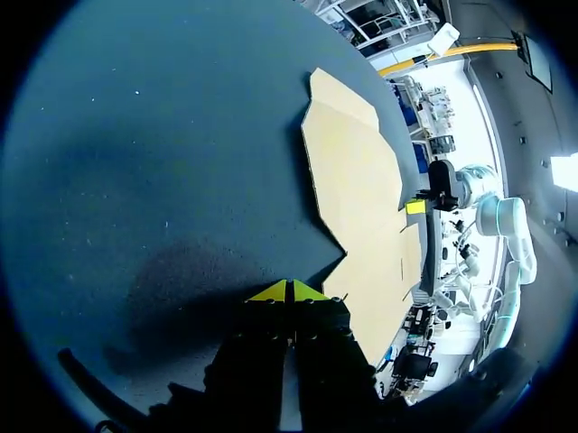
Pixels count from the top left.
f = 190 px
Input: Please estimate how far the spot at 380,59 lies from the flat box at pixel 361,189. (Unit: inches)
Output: about 165.5 in
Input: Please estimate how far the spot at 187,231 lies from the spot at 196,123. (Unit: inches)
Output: about 2.1 in
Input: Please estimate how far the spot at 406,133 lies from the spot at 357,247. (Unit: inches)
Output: about 23.5 in
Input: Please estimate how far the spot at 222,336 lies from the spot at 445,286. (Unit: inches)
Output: about 89.9 in
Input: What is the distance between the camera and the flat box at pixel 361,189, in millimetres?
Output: about 187 mm
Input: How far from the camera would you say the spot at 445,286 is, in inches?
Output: about 55.9 in
